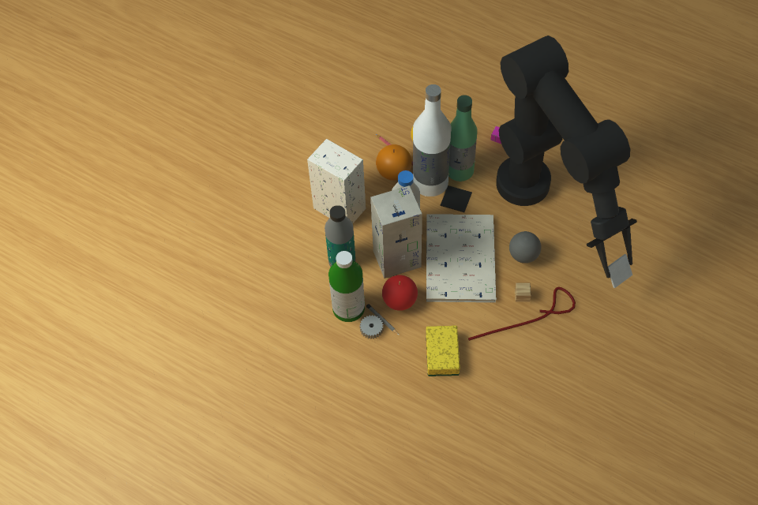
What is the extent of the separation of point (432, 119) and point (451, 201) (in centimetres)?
23.8

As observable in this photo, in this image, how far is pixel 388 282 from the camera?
218.0 cm

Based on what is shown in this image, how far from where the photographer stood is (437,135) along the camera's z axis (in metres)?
2.19

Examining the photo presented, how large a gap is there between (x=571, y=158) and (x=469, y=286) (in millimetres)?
347

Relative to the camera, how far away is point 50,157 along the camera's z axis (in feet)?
7.98

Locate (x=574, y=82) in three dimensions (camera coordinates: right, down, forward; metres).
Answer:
(0.442, -0.384, 2.513)

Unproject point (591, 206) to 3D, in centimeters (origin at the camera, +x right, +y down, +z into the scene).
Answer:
(44.5, -9.7, 233.4)

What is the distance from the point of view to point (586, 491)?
6.585ft

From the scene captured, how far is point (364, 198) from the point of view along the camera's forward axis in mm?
2306

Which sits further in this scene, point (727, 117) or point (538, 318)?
point (727, 117)

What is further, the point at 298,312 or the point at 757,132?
the point at 757,132

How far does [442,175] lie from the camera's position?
2.30 meters

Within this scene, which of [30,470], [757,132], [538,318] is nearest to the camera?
[30,470]

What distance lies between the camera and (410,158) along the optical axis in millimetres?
2351

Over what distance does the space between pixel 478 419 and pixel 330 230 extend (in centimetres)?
45.8

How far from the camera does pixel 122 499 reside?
2.02 m

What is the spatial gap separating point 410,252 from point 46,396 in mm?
754
